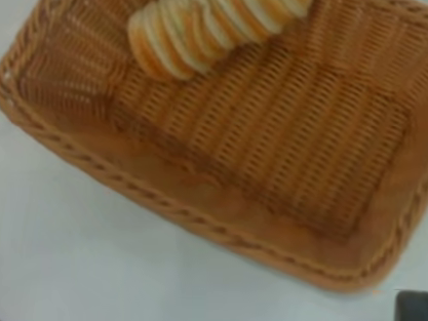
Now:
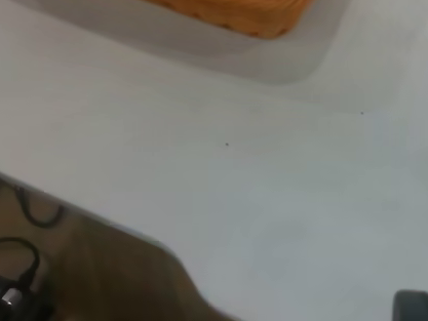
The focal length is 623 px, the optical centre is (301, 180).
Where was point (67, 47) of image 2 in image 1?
[140, 237]
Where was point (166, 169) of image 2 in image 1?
out of view
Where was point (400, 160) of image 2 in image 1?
out of view
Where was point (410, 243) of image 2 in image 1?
out of view
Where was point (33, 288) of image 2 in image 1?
hidden
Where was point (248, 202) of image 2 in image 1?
out of view
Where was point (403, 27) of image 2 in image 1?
out of view
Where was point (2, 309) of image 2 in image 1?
hidden
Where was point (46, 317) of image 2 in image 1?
hidden
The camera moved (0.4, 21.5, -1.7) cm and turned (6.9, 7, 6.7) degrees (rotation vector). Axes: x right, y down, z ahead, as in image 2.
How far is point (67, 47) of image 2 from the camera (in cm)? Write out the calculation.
In image 1: (140, 237)
Lens distortion: small
With the camera's turn undone = (140, 237) rotated by (-6.9, -7, -6.7) degrees = (64, 342)
Shift in y = 342 - 47 = 295 px
Pixels from centre = 342 - 180 = 162 px
Depth = (focal length × move down - pixels from centre × move ahead) / shift = (623 × 21.5 - 162 × (-1.7)) / 295 = (13394.5 - (-275.4)) / 295 = 13669.9 / 295 = 46.3 cm
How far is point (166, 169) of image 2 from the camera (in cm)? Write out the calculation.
In image 1: out of view, so can't triangulate
Depth ≈ 43.5 cm
